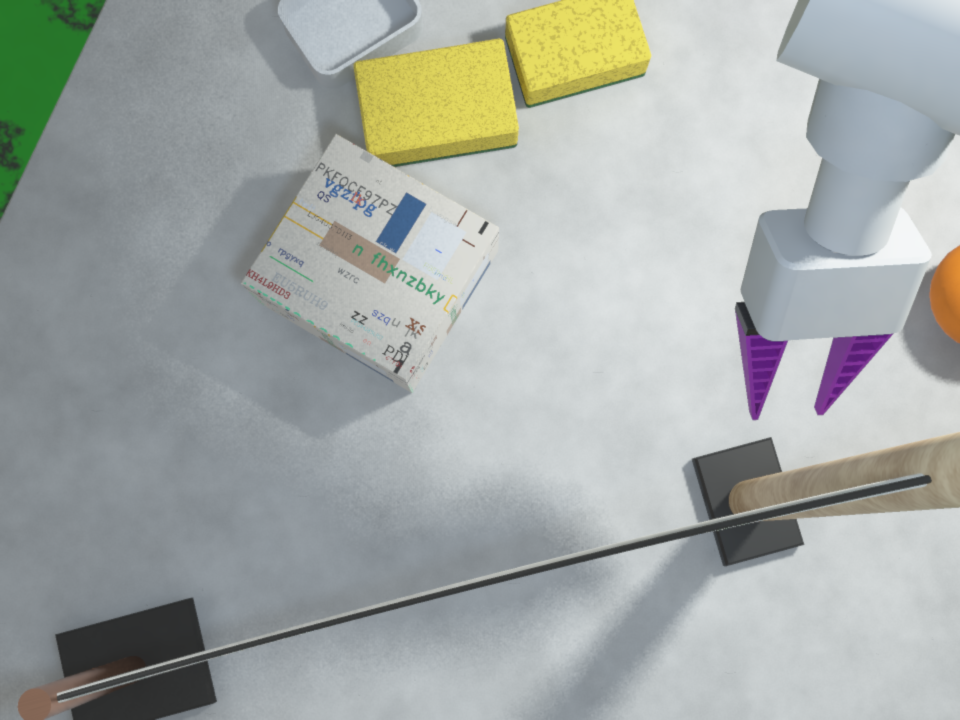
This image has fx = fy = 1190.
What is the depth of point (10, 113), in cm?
159.9
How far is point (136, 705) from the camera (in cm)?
84.0
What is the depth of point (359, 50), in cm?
92.4
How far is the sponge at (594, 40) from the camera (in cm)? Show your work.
Physical span: about 10.0 cm
Endpoints: (513, 63), (642, 27)
Apparent span = sqrt((642 - 513)^2 + (63 - 27)^2) = 134 px
Depth = focal length * physical span / apparent span = 1190 * 10.0 / 134 = 88.8 cm
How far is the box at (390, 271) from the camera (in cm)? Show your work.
Physical span: about 14.0 cm
Endpoints: (287, 210), (459, 312)
Apparent span = sqrt((459 - 287)^2 + (312 - 210)^2) = 200 px
Depth = focal length * physical span / apparent span = 1190 * 14.0 / 200 = 83.3 cm
